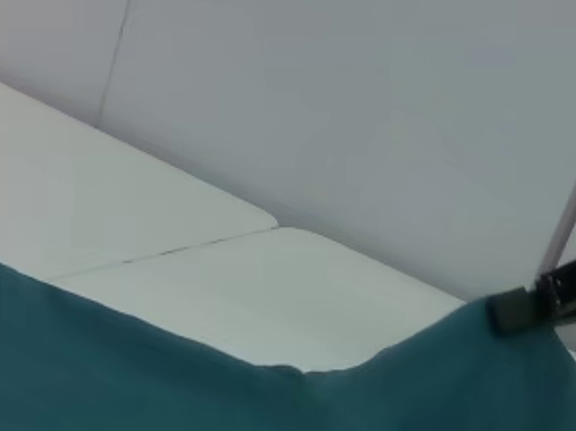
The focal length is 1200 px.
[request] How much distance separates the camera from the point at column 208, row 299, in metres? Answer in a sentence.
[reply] The camera is separated from the point at column 208, row 299 by 0.699 m.
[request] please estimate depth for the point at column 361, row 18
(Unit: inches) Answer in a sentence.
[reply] The camera sees the point at column 361, row 18 at a depth of 34.9 in.
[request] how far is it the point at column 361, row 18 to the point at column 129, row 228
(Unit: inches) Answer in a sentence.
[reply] The straight-line distance between the point at column 361, row 18 and the point at column 129, row 228 is 9.5 in.
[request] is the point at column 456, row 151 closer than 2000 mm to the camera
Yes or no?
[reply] yes
